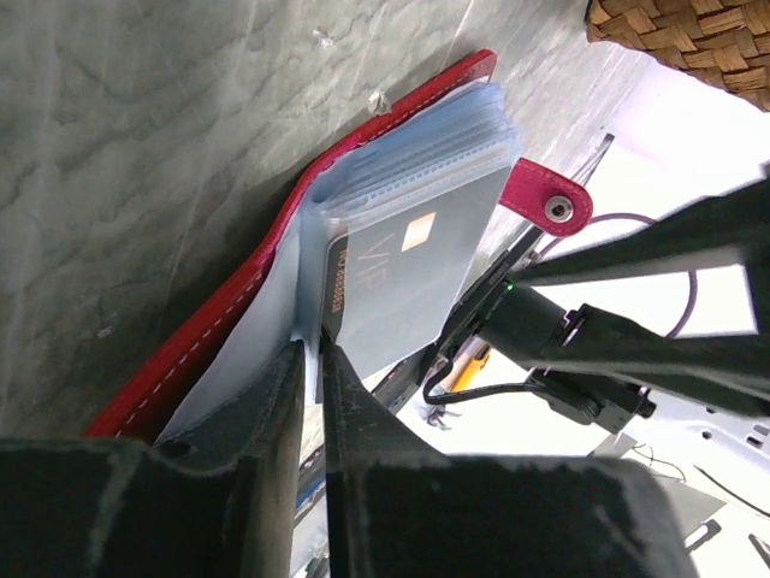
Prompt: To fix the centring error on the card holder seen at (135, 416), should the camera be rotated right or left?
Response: left

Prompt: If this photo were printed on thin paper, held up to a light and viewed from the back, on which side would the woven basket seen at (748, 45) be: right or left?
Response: left

